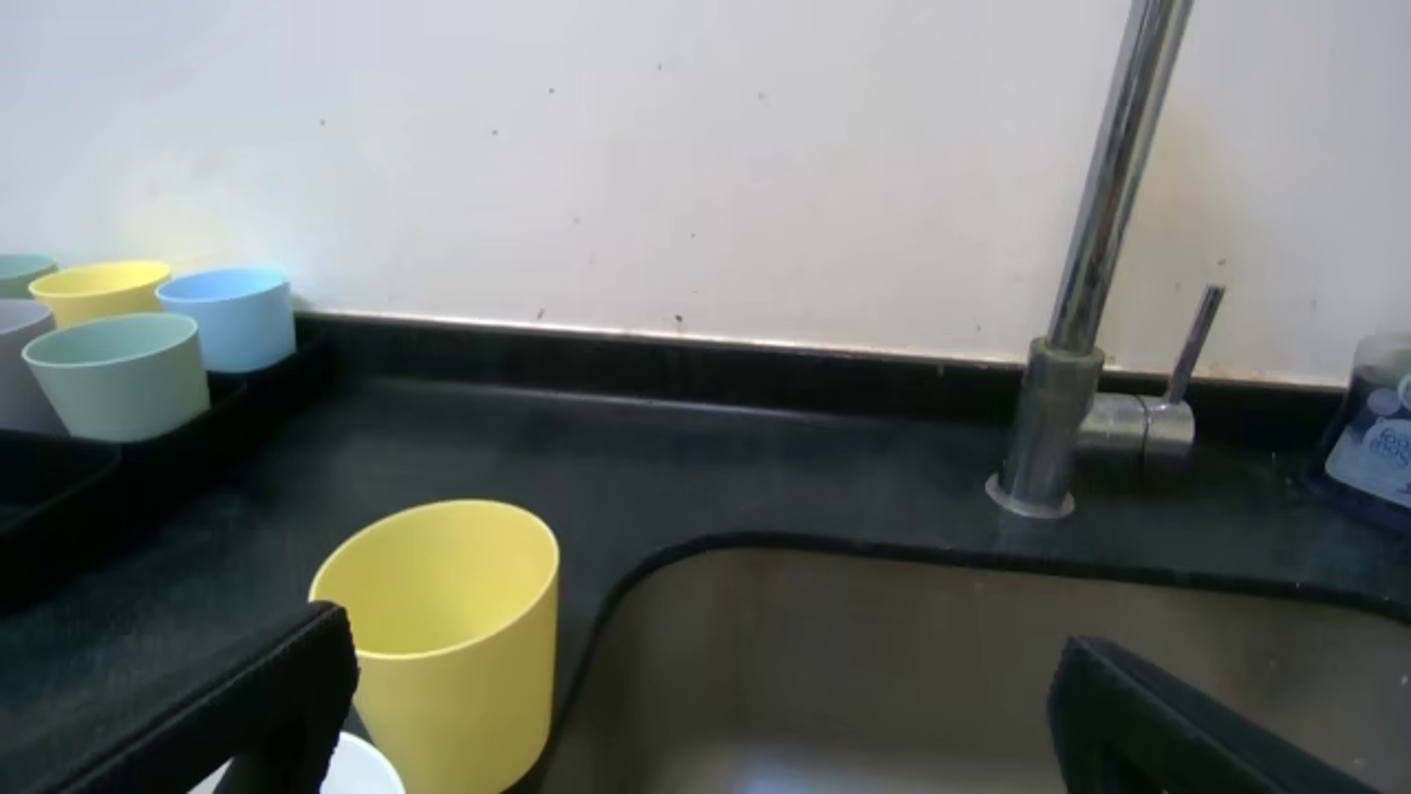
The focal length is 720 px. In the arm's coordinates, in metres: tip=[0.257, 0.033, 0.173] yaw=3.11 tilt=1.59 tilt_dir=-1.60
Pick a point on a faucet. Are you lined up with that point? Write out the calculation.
Faucet: at (1070, 420)
Where the gripper would land if lowered vertically: below the image
Gap right in the image ≈ 0.178 m
Gap up in the image ≈ 0.252 m
Image right, in the arm's axes = (cos(yaw), sin(yaw)) = (cos(3.11), sin(3.11)) = (-1.000, 0.032)
Image up, in the arm's axes = (-sin(yaw), cos(yaw)) = (-0.032, -1.000)
Move = gap right × image right + gap up × image up = 0.178 × (-1.000, 0.032) + 0.252 × (-0.032, -1.000) = (-0.186, -0.246) m
Target = tip + move = (0.257, 0.033) + (-0.186, -0.246) = (0.071, -0.213) m
Distance to move = √((-0.186)² + (-0.246)²) = 0.308 m
Lined up (within 0.02 m)? 0.308 ≥ 0.02, so no
